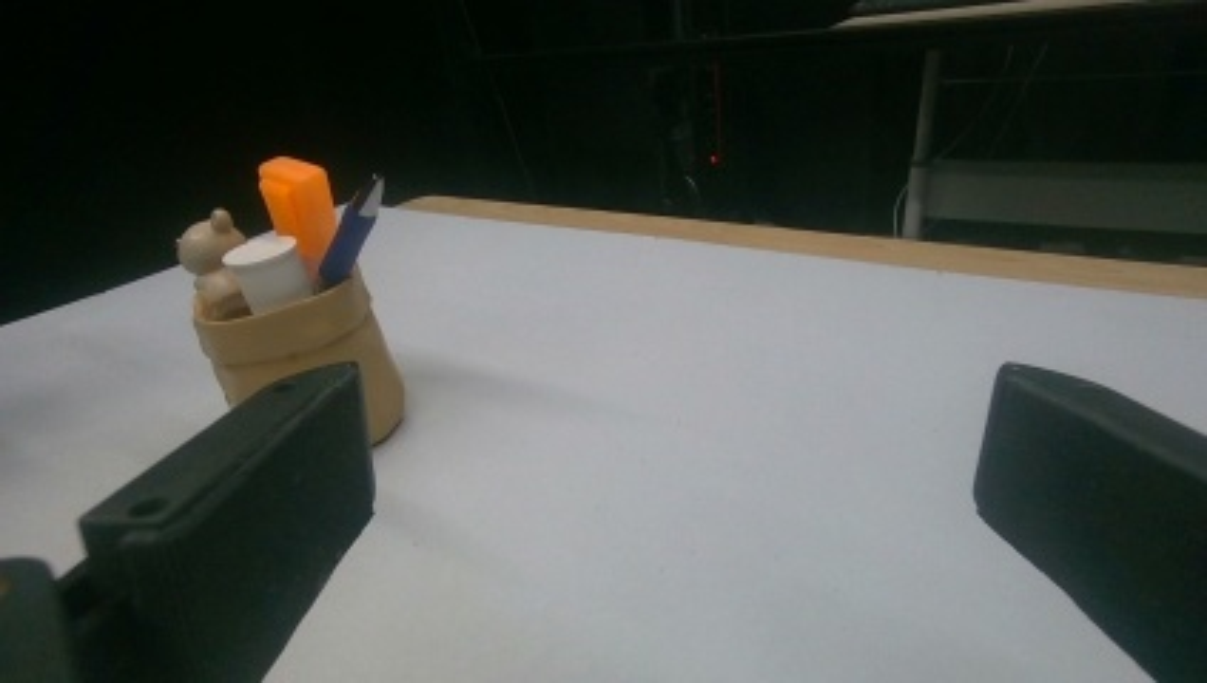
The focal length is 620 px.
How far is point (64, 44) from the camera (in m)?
0.900
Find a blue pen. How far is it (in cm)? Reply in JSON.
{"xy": [357, 220], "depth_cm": 23.7}
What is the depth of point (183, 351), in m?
0.402
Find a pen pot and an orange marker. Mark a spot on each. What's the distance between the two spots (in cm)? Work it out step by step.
Pen pot: pixel (317, 334), depth ≈ 24.5 cm
Orange marker: pixel (294, 189), depth ≈ 24.4 cm
Gap in the image plane ≈ 5.8 cm
Depth gap = 24.5 - 24.4 = 0.1 cm
Total distance = √(gap in the image plane² + depth gap²) = √(5.8² + 0.1²) = 5.8 cm
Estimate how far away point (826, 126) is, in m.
1.761
